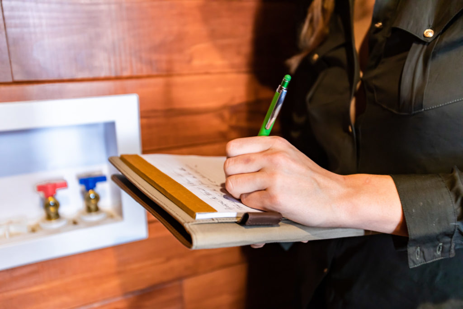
The width across the pen clip at pixel (276,107) works out to 0.007 m.
The width across the green pen at pixel (274,107) works out to 0.010 m.
The estimate for the length of the tan notebook cover at pixel (214,225) is 0.230 m.
The actual distance between the open notebook at pixel (205,204) and the pen clip at pixel (276,107) is close to 0.125 m.
Judging from the image, the pen clip at pixel (276,107) is about 0.044 m long.
